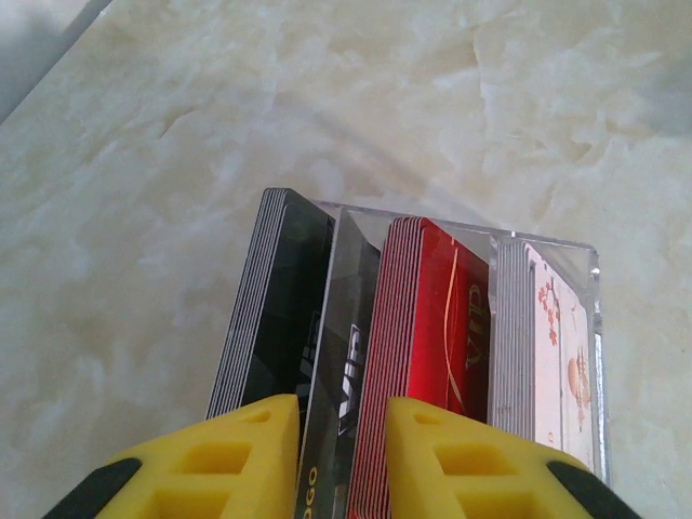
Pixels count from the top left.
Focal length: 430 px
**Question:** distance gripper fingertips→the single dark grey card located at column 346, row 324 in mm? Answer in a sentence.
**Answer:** It's 35 millimeters.

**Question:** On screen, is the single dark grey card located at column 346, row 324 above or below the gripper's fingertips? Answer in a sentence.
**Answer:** In the 2D image, the single dark grey card located at column 346, row 324 is above the gripper's fingertips.

